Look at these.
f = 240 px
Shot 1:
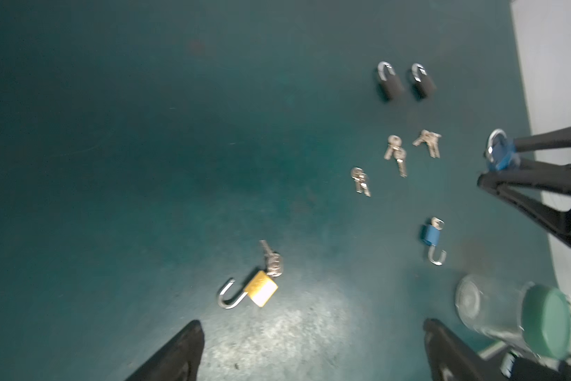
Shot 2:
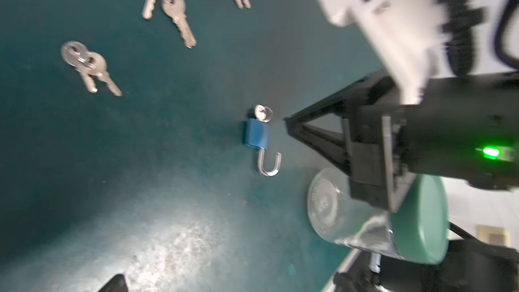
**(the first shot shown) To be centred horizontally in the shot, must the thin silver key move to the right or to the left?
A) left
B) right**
A

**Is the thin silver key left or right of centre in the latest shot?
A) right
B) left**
B

